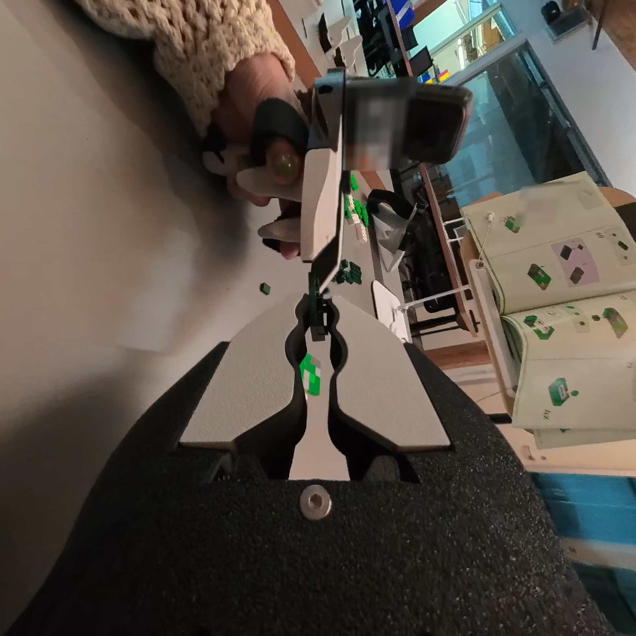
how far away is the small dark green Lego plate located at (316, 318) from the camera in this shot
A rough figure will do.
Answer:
0.13 metres.
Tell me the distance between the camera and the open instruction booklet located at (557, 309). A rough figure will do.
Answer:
0.37 metres.
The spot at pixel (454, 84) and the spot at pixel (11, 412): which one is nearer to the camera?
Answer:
The spot at pixel (11, 412).
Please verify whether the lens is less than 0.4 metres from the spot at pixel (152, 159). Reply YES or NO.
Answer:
YES.
